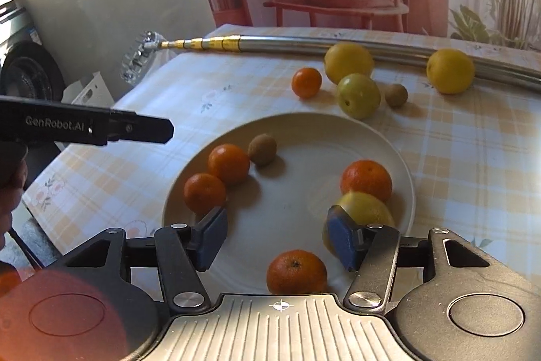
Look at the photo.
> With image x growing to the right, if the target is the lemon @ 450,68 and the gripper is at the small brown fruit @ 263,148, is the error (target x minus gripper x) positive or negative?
positive
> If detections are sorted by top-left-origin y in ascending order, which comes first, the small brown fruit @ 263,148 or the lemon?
the lemon
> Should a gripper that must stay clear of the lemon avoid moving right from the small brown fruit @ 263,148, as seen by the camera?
yes
